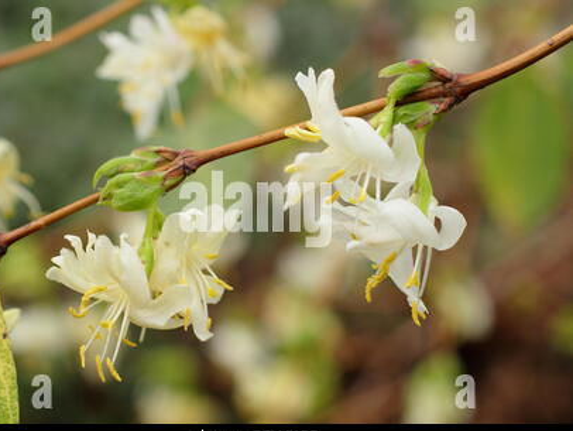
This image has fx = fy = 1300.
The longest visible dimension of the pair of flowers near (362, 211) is 3.4 centimetres.
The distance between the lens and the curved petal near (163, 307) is 17.1 centimetres.
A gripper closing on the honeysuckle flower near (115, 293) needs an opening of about 1.6 centimetres.
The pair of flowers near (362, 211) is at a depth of 16.6 centimetres.
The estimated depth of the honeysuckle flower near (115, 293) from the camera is 17.6 centimetres.
